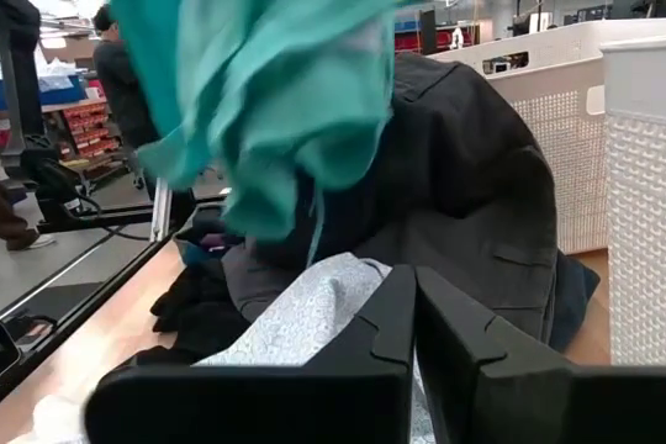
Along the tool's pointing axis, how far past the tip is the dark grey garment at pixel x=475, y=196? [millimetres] 257 mm.
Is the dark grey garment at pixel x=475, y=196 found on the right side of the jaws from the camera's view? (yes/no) Yes.
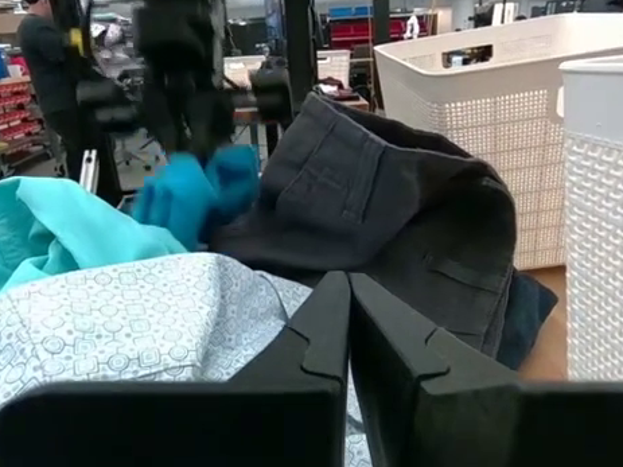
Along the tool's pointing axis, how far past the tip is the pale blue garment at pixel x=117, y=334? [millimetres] 56 mm.
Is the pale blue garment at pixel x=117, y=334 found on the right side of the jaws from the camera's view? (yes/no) No.
